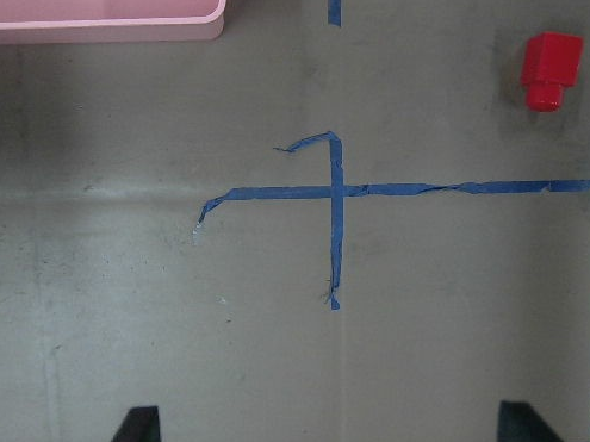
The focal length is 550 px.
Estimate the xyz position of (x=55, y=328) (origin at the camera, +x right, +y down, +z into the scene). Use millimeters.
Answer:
(-205, 92, 472)

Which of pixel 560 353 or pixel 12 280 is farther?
pixel 560 353

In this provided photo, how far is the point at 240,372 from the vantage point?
1.591 feet

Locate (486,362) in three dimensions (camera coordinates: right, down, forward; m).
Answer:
(0.170, 0.126, 0.495)

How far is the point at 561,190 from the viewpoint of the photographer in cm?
47.7

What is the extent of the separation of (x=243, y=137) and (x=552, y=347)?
328 mm

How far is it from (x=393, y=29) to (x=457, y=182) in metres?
0.138

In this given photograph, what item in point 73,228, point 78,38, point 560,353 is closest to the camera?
point 78,38

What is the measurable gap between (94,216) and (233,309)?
0.460ft

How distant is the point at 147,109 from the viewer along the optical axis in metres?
0.451

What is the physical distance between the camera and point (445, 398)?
0.498 metres

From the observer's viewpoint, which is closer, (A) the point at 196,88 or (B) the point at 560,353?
(A) the point at 196,88

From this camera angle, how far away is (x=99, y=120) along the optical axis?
45.0 centimetres

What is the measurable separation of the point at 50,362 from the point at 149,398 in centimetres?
9.0

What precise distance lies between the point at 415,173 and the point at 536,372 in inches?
8.31

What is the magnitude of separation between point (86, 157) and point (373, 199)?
0.792 ft

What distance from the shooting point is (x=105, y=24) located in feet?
1.144

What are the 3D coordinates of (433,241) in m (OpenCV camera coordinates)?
(0.118, 0.017, 0.478)

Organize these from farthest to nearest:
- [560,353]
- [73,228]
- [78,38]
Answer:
[560,353] → [73,228] → [78,38]

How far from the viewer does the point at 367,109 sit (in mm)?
460

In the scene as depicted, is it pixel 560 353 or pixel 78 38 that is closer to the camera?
pixel 78 38

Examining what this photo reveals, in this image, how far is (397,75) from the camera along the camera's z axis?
45.8 cm

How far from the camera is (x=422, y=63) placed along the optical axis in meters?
0.457
